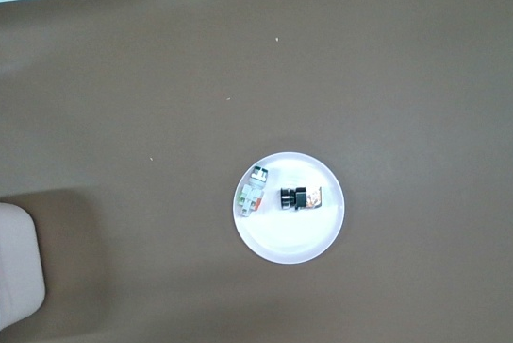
the white lidded box seen at (14, 268) / the orange switch seen at (299, 197) distance ... 45 cm
the pale pink plate width ... 18 cm
